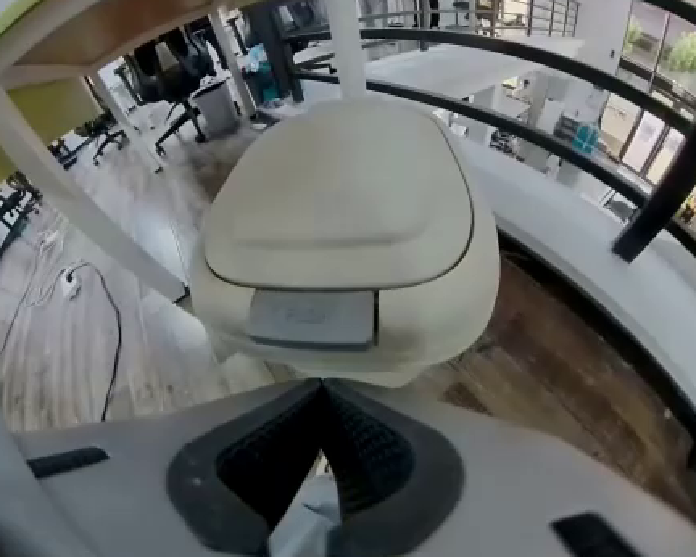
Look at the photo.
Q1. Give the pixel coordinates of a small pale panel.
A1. (310, 317)

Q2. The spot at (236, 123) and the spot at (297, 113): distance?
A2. About 63.2 centimeters.

